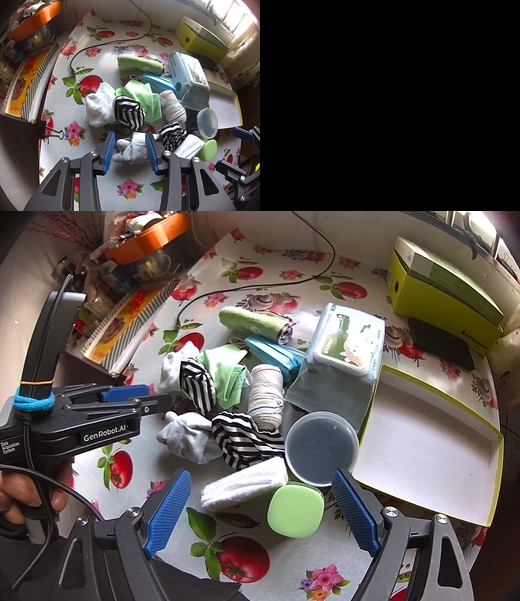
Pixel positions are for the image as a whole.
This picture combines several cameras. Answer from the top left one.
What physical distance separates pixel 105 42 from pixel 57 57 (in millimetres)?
200

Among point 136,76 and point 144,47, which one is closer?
point 136,76

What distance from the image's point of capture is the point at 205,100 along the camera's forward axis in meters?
0.205

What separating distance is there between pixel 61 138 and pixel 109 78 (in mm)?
192

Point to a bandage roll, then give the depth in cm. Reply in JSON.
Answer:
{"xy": [174, 109], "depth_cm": 18.7}

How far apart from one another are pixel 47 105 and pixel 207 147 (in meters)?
0.397

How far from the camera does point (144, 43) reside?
0.307m

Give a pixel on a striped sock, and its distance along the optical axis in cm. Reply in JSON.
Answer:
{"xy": [128, 113], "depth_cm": 16.8}

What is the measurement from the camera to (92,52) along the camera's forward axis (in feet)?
0.890

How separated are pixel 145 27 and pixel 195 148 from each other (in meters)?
0.515

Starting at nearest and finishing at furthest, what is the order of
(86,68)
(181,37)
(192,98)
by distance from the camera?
1. (192,98)
2. (86,68)
3. (181,37)

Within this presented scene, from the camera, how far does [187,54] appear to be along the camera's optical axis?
1.063ft

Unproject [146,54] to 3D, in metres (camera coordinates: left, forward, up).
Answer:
(-0.054, 0.286, 0.177)

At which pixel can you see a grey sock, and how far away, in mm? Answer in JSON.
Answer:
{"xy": [133, 149], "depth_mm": 157}

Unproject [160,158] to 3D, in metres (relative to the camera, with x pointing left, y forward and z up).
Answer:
(-0.026, 0.073, -0.041)

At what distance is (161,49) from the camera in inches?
12.01

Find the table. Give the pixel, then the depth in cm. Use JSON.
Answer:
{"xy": [68, 105], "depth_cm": 21.3}

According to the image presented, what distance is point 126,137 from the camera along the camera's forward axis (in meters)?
0.204

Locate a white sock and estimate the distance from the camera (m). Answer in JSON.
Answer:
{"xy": [99, 109], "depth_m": 0.174}

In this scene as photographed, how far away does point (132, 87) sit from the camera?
0.658 feet

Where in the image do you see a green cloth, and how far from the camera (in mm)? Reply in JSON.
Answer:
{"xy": [143, 99], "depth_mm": 193}

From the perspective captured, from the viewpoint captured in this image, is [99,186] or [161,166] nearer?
[161,166]

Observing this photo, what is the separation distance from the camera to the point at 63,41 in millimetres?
302
